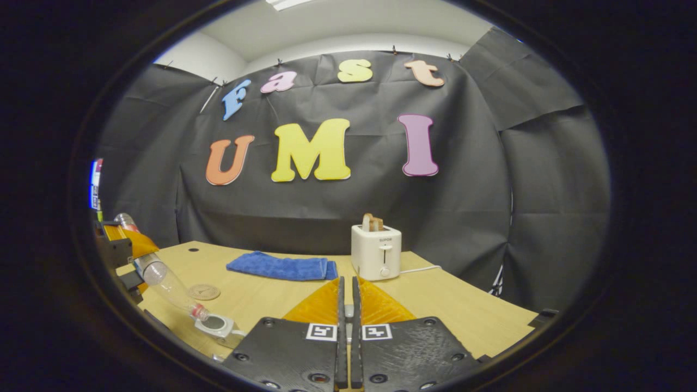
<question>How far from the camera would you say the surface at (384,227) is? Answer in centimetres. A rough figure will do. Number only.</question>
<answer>61</answer>
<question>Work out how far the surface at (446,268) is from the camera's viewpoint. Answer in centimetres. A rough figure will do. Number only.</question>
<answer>67</answer>
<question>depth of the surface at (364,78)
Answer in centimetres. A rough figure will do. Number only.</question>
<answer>68</answer>
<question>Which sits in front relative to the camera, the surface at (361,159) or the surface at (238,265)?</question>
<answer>surface at (238,265)</answer>
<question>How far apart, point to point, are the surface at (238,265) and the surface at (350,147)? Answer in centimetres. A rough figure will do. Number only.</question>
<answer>68</answer>
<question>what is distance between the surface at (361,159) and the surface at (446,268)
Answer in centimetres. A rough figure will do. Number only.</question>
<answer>65</answer>
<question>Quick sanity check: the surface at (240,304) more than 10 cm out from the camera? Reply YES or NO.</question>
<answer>YES</answer>
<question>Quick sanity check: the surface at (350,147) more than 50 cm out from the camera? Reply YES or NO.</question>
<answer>YES</answer>
